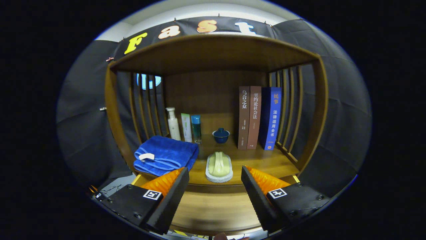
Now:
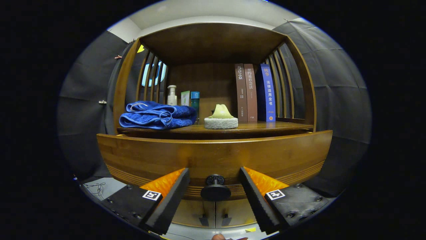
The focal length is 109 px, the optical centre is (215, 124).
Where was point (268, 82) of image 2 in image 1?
[275, 111]
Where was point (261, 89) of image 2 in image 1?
[266, 114]
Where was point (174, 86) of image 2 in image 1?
[173, 109]
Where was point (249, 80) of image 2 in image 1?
[253, 109]
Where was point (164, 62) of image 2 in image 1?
[156, 74]
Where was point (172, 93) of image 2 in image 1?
[172, 116]
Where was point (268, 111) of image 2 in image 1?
[268, 141]
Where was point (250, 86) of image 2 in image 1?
[254, 115]
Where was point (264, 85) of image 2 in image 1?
[269, 114]
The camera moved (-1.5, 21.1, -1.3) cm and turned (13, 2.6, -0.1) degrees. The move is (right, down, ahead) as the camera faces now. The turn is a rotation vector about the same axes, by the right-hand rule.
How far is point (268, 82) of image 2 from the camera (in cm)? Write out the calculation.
Match in image 1: (275, 111)
Lens distortion: too large to triangulate
Estimated depth ≈ 35.0 cm
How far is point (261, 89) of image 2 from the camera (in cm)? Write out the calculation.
Match in image 1: (266, 114)
Lens distortion: too large to triangulate
Estimated depth ≈ 38.4 cm
